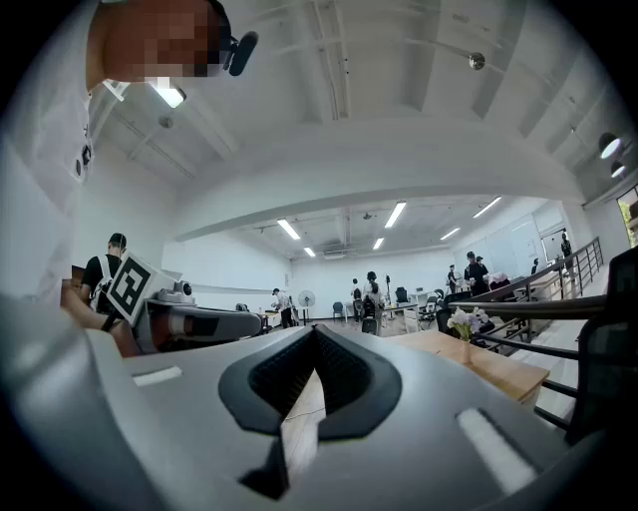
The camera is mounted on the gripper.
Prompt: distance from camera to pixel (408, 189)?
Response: 1.325 m

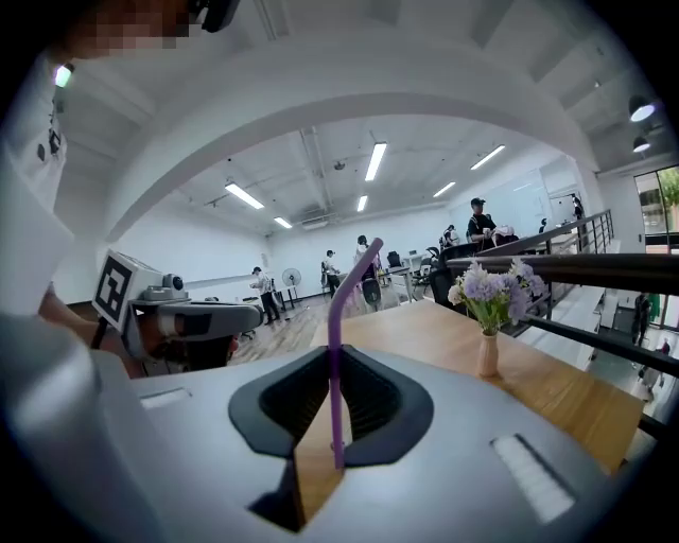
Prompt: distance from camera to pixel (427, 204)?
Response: 5.757 m

